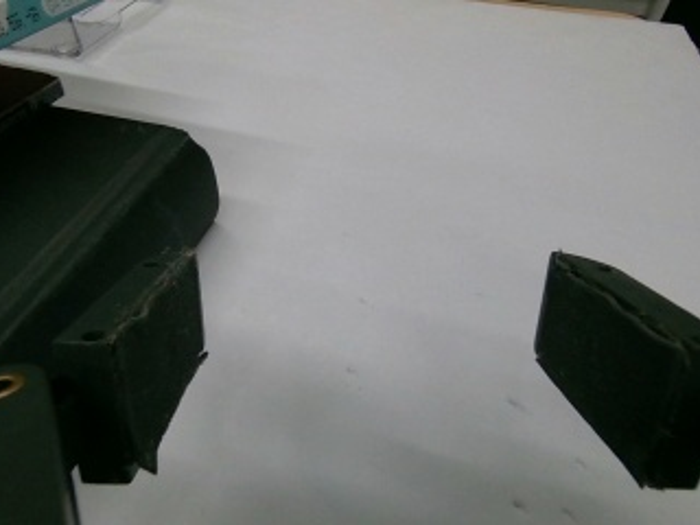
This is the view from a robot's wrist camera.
Question: Tell me how far into the scene point <692, 82> sits, measured from the camera. [inches]
Answer: Roughly 11.0 in

Question: Tell me how far into the scene point <687, 296> sits, measured from the camera. [inches]
Answer: Roughly 6.5 in

Question: Tell me how far into the scene the black notebook at <1, 219> sits, measured from the camera. [inches]
Answer: Roughly 4.7 in

